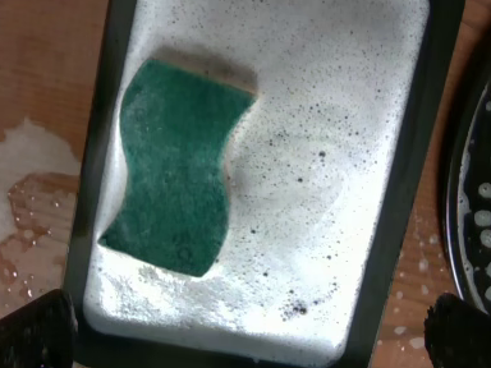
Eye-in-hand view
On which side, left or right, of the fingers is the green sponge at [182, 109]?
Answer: Left
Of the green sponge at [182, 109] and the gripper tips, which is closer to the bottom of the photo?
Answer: The gripper tips
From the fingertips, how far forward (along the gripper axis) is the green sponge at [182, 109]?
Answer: ~6.0in
